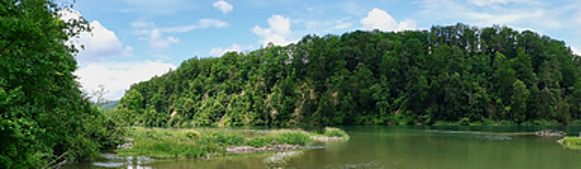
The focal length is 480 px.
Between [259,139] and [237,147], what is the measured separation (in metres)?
3.28

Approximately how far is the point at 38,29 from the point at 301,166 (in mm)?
19775

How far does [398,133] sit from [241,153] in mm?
41345

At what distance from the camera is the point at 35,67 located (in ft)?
48.9

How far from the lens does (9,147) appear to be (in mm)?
15173

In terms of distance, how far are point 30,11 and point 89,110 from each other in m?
8.57

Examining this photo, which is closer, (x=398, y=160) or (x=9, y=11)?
(x=9, y=11)

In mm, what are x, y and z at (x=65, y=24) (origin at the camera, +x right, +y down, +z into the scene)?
(-7714, -2052, 18049)

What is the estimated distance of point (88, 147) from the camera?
3000 centimetres

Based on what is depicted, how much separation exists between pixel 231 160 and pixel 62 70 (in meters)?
18.8

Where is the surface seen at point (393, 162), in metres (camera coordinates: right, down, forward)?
(7.42, 5.54, 33.64)

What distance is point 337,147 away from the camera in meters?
47.6

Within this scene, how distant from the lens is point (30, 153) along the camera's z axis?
58.9 feet

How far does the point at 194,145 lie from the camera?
39.3m

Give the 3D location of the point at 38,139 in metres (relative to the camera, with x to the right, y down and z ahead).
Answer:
(-8.38, 1.87, 17.48)

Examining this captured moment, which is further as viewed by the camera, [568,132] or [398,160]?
[568,132]

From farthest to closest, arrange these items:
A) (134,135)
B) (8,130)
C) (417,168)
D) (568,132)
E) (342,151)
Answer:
(568,132) → (134,135) → (342,151) → (417,168) → (8,130)

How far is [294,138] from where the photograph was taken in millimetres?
48801

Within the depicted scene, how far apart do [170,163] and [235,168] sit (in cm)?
550

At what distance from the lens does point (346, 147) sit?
157 ft

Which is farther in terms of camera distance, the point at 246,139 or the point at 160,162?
the point at 246,139

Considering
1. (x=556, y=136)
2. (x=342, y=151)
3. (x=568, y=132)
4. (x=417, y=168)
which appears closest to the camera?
(x=417, y=168)

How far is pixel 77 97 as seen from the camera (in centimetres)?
1939
